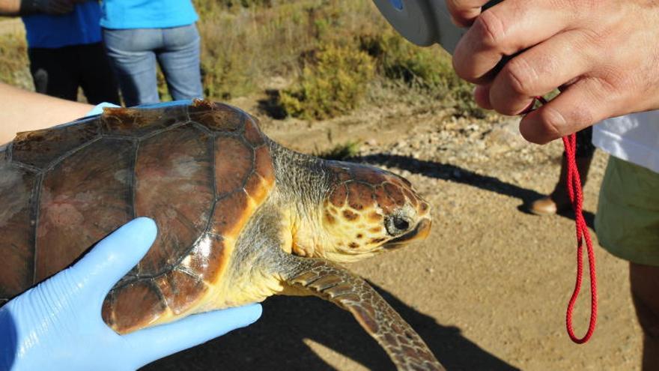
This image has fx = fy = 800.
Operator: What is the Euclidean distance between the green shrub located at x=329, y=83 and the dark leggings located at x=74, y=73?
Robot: about 1.76m
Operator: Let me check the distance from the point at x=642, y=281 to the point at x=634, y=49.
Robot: about 0.95m
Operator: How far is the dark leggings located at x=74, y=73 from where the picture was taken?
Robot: about 3.39m
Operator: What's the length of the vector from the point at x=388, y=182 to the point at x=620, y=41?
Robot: about 0.76m
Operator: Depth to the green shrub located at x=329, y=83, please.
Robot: about 4.77m
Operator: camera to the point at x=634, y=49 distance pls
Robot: about 1.50m
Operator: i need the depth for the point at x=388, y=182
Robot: about 2.10m
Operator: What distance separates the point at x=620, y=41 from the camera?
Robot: about 1.50m
